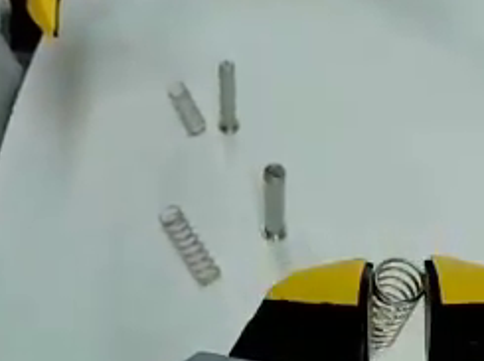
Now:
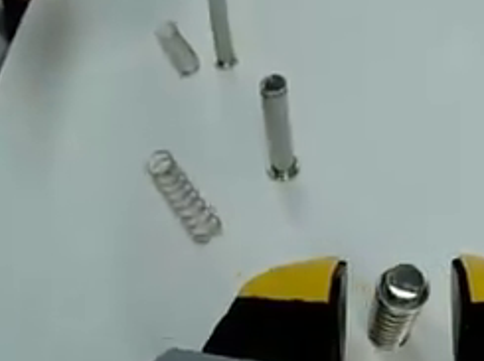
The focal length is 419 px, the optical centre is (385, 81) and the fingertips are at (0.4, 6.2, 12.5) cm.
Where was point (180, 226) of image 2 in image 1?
[185, 269]
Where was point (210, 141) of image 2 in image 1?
[212, 197]
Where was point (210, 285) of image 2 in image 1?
[208, 321]
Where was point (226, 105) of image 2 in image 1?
[227, 166]
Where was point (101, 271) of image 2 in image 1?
[115, 299]
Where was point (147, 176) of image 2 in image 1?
[158, 224]
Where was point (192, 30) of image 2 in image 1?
[199, 90]
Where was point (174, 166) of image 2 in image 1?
[182, 219]
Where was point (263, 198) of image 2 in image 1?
[257, 252]
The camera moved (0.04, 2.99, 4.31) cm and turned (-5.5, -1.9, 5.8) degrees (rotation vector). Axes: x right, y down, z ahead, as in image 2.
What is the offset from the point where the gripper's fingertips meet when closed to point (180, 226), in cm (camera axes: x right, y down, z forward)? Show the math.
In image 1: (185, 269)
Lens distortion: too large to triangulate
Depth ≈ 17.3 cm
Right of the camera ≈ -9.7 cm
Down from the camera ≈ 6.9 cm
From the fingertips = (right, down, depth) - fingertips = (-9.7, 6.9, 17.3) - (0.4, 6.2, 12.5) = (-10.1, 0.7, 4.8) cm
Would the fingertips close on that exact spot? no
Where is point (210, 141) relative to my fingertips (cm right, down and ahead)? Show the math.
In image 1: (212, 197)
Lens distortion: too large to triangulate
Depth ≈ 21.6 cm
Right of the camera ≈ -9.7 cm
Down from the camera ≈ 3.3 cm
From the fingertips = (right, down, depth) - fingertips = (-9.7, 3.3, 21.6) - (0.4, 6.2, 12.5) = (-10.1, -2.9, 9.1) cm
Would the fingertips close on that exact spot? no
